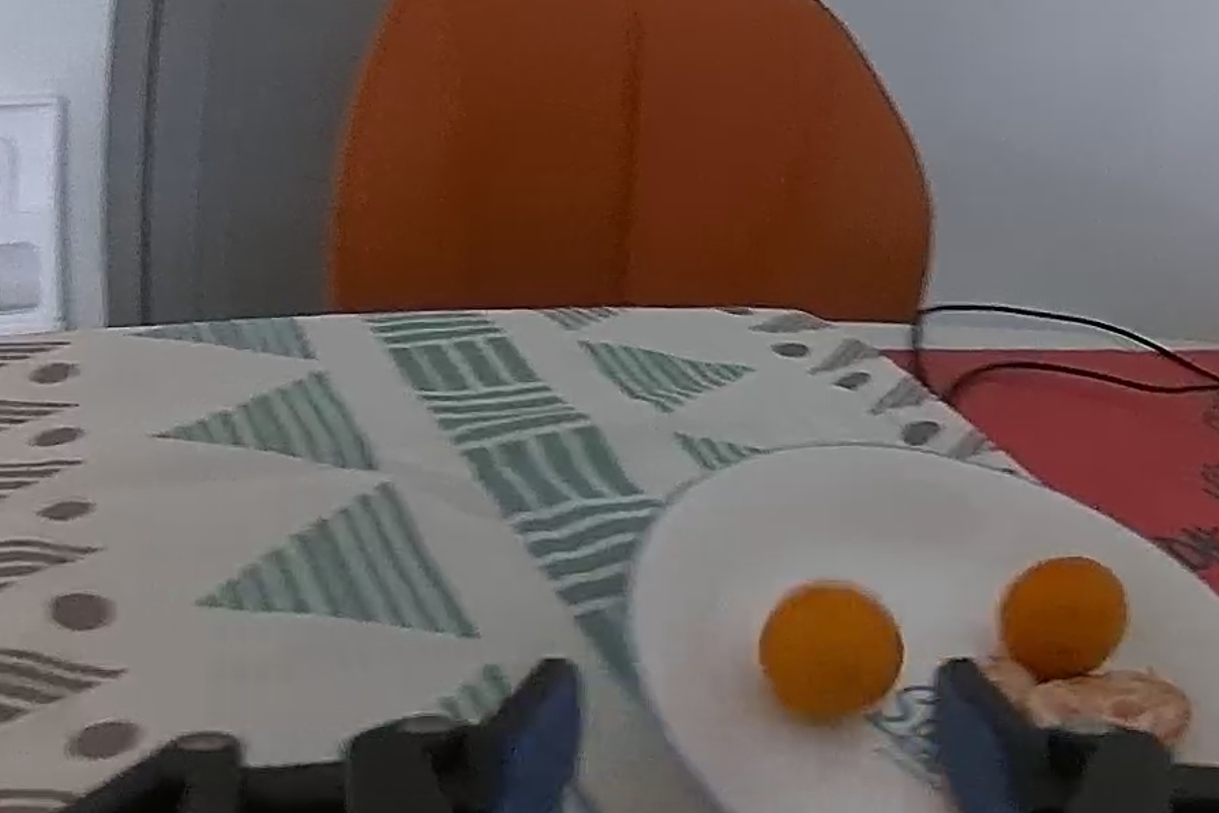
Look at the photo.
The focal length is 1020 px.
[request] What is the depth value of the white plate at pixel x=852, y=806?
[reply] Around 24.6 centimeters.
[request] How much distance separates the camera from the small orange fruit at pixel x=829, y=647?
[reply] Around 26.1 centimeters.
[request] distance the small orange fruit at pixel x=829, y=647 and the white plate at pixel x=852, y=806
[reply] Around 4.2 centimeters.
